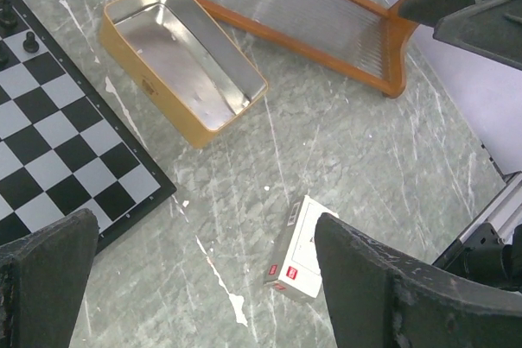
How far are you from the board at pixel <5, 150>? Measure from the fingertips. 28.9 centimeters
